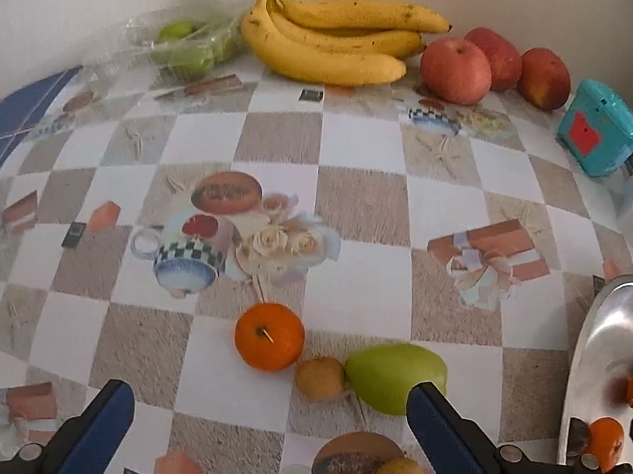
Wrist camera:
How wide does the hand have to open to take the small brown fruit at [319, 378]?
25 millimetres
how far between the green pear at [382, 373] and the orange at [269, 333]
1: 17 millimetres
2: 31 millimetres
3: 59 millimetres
3: 59 millimetres
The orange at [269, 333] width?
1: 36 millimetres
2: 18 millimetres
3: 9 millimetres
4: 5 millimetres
1: 36 millimetres
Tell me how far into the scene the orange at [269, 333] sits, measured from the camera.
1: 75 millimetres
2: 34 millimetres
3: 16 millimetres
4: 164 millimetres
4: 164 millimetres
